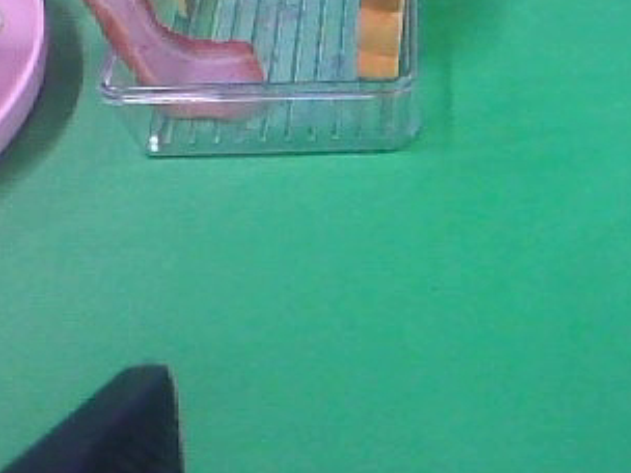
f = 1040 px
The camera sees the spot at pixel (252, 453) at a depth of 0.39 m.
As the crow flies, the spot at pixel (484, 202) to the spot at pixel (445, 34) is 0.11 m.
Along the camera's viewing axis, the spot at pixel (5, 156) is 0.49 m out.
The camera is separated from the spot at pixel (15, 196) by 0.47 m.
